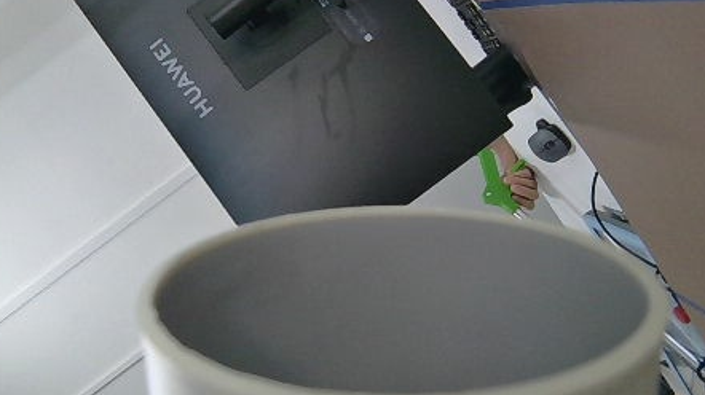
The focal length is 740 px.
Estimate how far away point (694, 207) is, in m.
0.629
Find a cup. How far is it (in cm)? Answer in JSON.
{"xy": [388, 384], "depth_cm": 15.5}
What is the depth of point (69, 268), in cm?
264.8
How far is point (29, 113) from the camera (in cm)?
253.2
